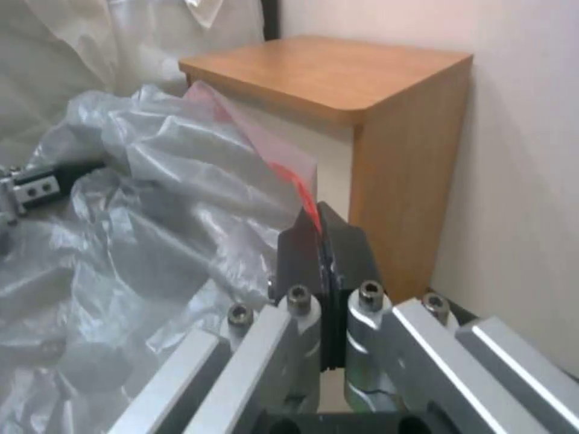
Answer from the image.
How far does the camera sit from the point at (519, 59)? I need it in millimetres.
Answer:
Approximately 441 mm.
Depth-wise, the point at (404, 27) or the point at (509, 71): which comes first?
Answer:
The point at (509, 71).
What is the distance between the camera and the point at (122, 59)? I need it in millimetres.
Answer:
Approximately 527 mm.
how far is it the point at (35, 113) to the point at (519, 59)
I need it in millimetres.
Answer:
Approximately 729 mm.
